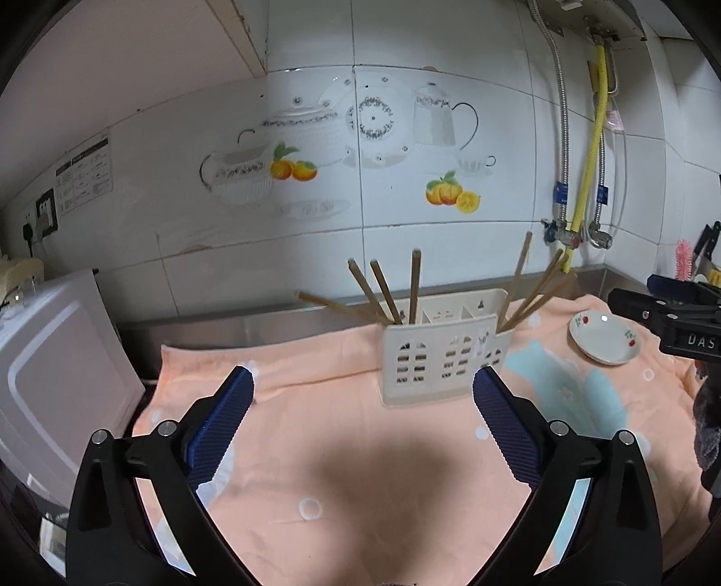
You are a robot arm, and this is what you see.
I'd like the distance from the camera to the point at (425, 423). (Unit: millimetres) About 341 millimetres.
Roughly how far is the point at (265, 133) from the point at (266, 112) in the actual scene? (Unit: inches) About 1.3 inches.
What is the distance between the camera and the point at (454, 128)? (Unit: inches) About 14.1 inches.
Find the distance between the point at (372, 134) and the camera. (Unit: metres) About 0.347 metres.
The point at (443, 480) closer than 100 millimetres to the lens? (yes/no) No.
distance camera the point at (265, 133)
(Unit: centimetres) About 32.0 centimetres.
